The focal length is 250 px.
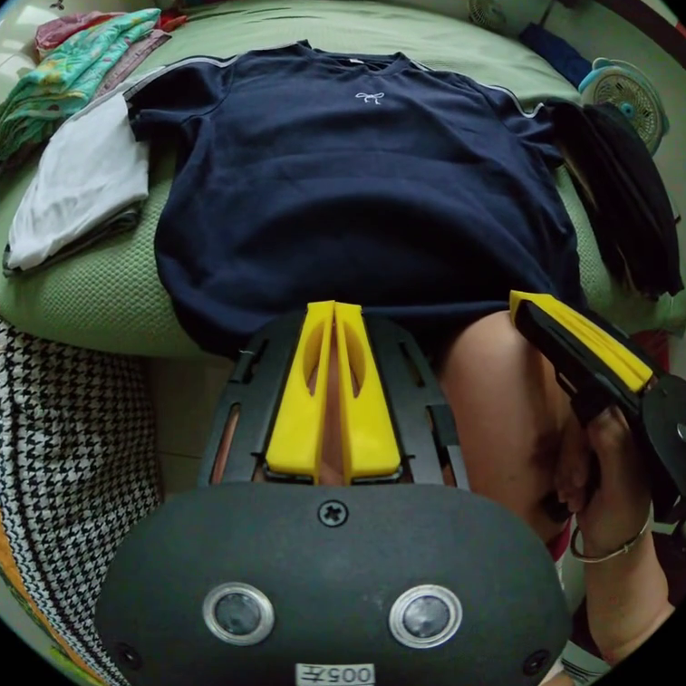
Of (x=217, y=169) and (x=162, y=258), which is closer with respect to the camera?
(x=162, y=258)

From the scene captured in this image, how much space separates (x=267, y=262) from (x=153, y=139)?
271 mm

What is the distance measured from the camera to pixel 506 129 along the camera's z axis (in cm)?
27.7

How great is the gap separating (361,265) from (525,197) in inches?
10.14

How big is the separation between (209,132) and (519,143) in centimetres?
47.0

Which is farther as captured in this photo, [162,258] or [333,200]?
[333,200]

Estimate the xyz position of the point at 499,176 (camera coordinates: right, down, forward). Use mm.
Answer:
(214, -219, 256)

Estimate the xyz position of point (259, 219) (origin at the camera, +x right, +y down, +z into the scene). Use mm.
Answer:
(-87, -126, 234)

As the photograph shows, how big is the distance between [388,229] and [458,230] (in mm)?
78

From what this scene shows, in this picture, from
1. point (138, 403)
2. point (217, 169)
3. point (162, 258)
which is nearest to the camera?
point (162, 258)

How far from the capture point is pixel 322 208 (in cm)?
23.8

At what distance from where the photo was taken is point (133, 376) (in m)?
0.564

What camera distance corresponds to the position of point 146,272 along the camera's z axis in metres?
0.228

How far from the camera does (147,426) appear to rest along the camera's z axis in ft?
1.943

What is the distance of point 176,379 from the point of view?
679 mm

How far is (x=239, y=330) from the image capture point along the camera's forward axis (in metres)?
0.219

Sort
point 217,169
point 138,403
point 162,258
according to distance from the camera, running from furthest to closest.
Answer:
point 138,403 → point 217,169 → point 162,258

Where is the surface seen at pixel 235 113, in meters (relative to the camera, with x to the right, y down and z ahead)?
(-0.150, -0.312, 0.239)

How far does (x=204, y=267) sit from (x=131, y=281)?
0.106m

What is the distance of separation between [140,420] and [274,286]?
26.08 inches

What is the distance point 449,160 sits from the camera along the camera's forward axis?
26.4cm

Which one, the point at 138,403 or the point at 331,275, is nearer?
the point at 331,275

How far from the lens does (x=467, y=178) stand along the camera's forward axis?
0.855ft
